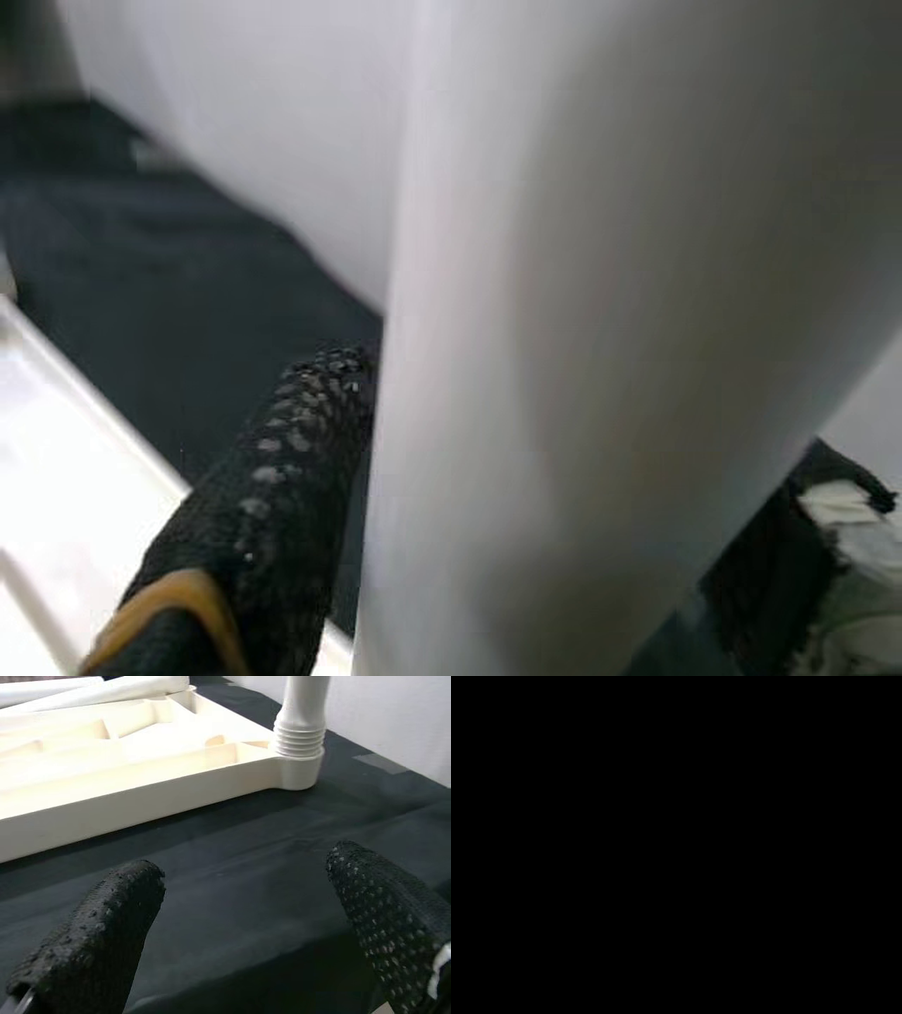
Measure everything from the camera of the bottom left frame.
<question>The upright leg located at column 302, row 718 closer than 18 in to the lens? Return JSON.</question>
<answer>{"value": true}</answer>
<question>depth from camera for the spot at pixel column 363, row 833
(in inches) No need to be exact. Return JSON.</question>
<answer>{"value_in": 10}</answer>
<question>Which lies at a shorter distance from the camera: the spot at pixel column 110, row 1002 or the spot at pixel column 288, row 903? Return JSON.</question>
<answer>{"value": "spot at pixel column 110, row 1002"}</answer>
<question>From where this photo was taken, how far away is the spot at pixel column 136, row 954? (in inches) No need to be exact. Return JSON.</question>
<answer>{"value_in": 3}</answer>
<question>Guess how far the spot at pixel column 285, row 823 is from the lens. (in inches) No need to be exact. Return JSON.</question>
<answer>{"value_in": 10}</answer>
